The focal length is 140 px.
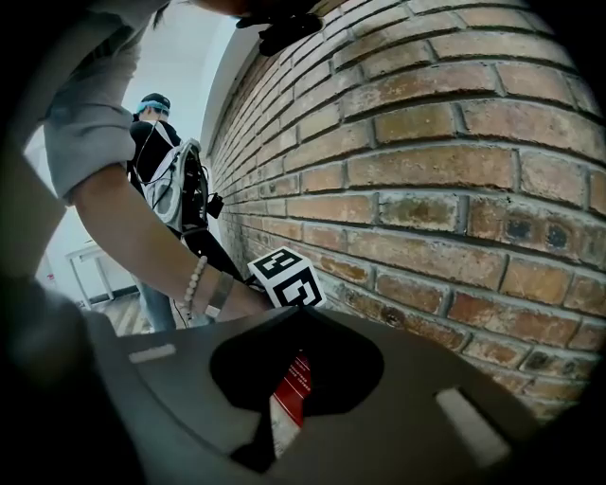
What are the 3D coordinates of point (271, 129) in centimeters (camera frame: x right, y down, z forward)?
(-9.6, -33.4, 36.2)

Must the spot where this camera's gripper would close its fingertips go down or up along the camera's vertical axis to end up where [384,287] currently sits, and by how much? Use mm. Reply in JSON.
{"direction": "down", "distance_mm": 27}

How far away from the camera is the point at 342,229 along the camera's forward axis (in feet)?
0.857

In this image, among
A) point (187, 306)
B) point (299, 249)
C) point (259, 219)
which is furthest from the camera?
point (259, 219)

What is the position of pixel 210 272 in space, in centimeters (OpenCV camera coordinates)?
(-10.3, 3.6, 14.1)

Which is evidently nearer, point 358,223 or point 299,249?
point 358,223

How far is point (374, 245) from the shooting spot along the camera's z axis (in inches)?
8.60

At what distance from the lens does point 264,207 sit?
19.25 inches

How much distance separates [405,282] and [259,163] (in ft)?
1.730

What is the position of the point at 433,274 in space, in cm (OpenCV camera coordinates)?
(17.9, 4.7, 15.5)

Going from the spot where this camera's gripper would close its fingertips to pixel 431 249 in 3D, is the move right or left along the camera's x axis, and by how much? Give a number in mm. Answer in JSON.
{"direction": "right", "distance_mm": 177}

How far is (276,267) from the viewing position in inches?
6.74

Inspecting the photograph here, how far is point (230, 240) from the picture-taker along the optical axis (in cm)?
110.5

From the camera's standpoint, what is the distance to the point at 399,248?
18.8 centimetres

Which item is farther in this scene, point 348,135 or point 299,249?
point 299,249

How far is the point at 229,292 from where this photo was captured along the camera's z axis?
14.8cm

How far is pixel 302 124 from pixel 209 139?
1255 millimetres

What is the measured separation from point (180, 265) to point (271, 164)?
15.04 inches

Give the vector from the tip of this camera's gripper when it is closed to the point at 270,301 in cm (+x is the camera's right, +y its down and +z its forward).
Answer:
(-3.4, 2.4, 6.2)

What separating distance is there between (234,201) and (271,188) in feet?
1.578

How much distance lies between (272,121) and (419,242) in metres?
0.477

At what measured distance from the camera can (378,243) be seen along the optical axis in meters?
0.213

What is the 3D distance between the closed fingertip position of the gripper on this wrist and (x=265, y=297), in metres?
0.079

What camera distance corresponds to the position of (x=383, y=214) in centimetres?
19.7

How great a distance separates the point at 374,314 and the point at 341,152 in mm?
306

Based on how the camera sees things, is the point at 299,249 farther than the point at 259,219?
No

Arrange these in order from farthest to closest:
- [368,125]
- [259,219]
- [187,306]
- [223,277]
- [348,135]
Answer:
[259,219] → [348,135] → [368,125] → [223,277] → [187,306]
